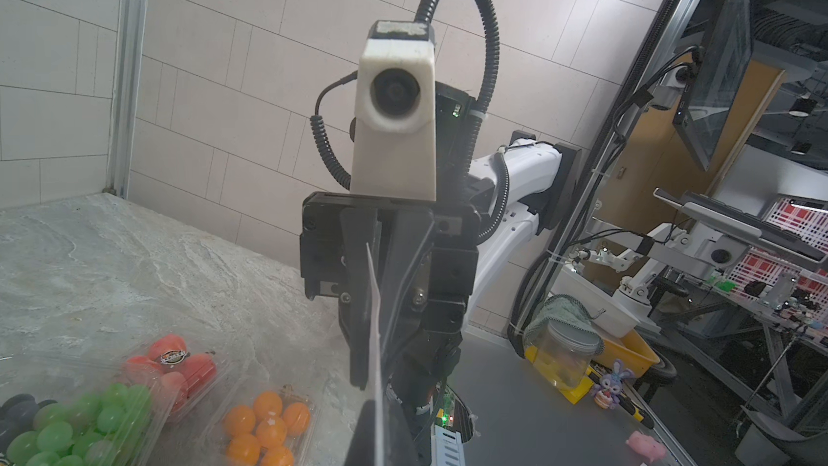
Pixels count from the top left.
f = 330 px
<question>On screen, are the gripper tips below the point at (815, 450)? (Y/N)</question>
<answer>N.</answer>
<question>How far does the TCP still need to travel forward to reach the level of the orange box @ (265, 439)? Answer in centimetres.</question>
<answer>About 14.0 centimetres along the axis.</answer>
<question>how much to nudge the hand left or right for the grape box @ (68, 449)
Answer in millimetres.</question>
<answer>I'd say 219 millimetres left.</answer>
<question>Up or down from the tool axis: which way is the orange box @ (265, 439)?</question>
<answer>It's down in the gripper's frame.</answer>
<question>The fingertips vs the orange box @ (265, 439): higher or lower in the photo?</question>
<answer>In the photo, the fingertips appear higher than the orange box @ (265, 439).</answer>
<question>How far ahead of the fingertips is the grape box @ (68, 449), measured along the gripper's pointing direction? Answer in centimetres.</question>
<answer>Approx. 7.5 centimetres.</answer>
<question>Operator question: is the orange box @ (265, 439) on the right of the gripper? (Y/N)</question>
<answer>N</answer>
